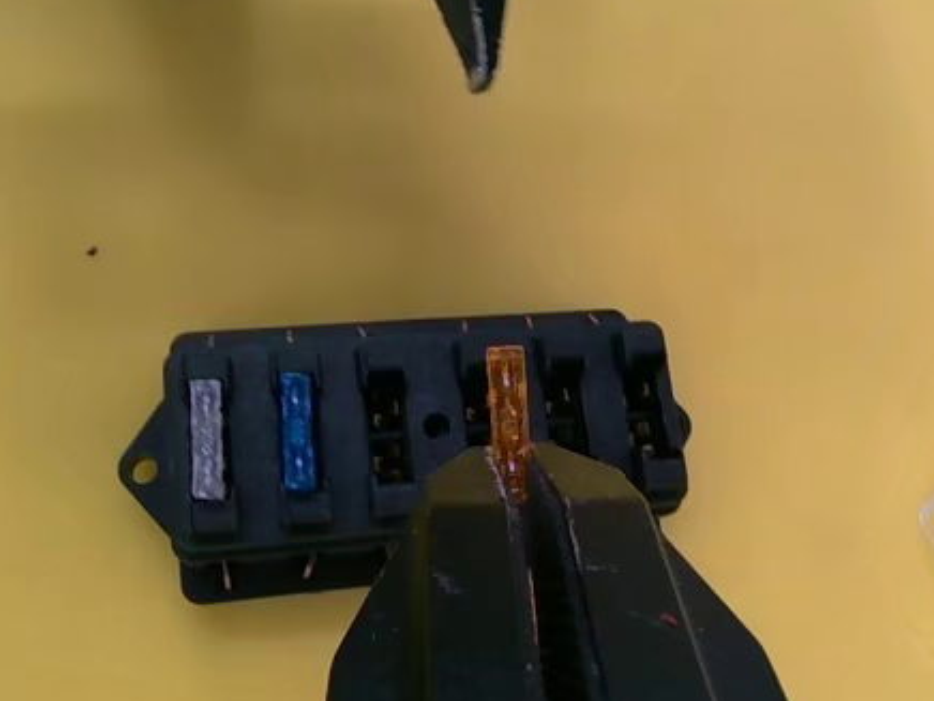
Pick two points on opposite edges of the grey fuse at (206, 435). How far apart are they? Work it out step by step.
Actual size ≈ 2.0 cm
Opposite edges: (205, 380), (209, 500)
Apparent size = √((209 - 205)² + (500 - 380)²) = 120 px
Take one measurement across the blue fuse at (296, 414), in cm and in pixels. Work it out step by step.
Actual size ≈ 2.1 cm
Opposite edges: (294, 371), (301, 493)
Apparent size = √((301 - 294)² + (493 - 371)²) = 122 px
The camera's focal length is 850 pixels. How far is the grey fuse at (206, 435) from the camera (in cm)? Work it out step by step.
Distance = focal length × actual size / apparent size = 850 × 2.0 / 120 = 14.2 cm
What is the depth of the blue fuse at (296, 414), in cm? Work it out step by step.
Distance = focal length × actual size / apparent size = 850 × 2.1 / 122 = 14.6 cm
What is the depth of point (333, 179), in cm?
18.2
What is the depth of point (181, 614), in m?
0.158
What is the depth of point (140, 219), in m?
0.173
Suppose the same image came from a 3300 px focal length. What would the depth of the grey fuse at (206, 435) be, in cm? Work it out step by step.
Distance = focal length × actual size / apparent size = 3300 × 2.0 / 120 = 55.0 cm
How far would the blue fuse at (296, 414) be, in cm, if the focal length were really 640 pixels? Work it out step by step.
Distance = focal length × actual size / apparent size = 640 × 2.1 / 122 = 11.0 cm
